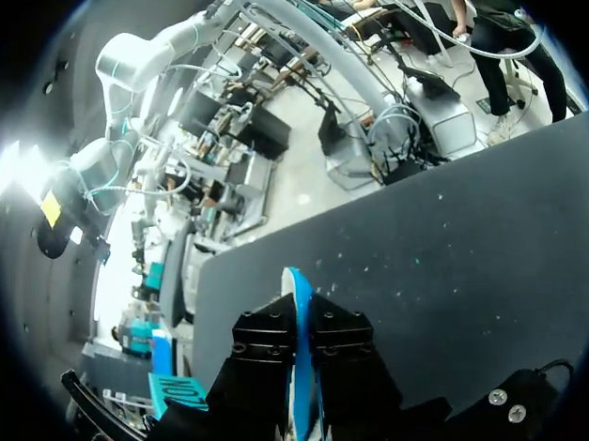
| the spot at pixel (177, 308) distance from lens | 0.958 m |
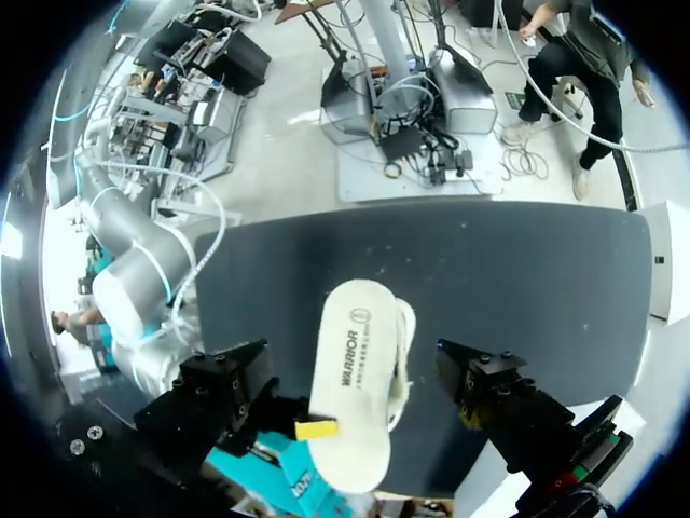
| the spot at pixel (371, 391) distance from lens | 0.174 m |
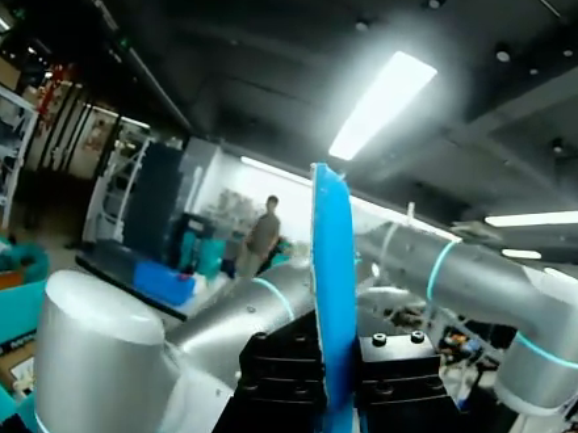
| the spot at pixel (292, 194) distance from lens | 5.388 m |
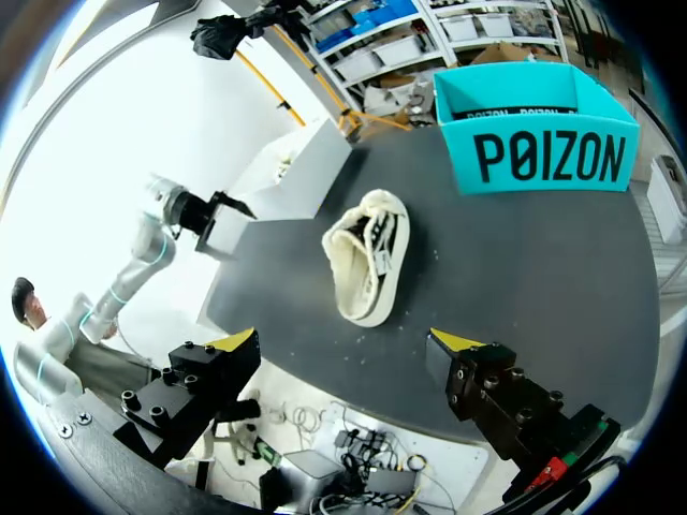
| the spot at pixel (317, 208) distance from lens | 0.602 m |
